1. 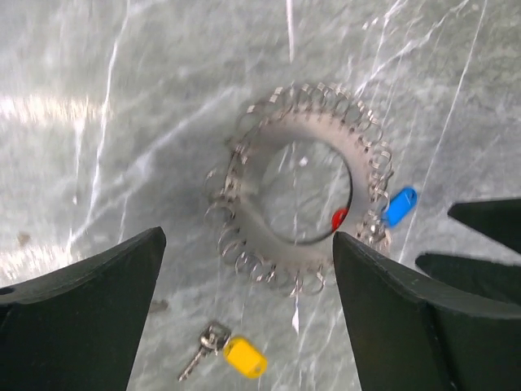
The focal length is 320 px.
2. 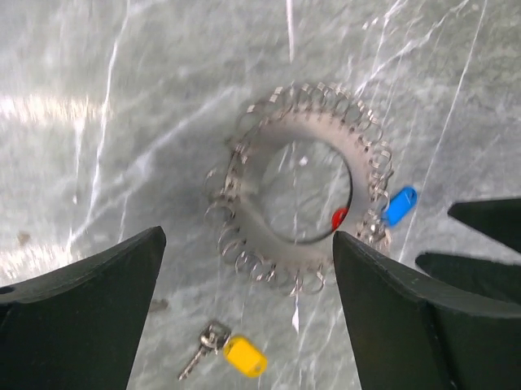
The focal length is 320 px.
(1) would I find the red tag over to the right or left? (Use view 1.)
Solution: right
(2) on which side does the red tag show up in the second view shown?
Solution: right
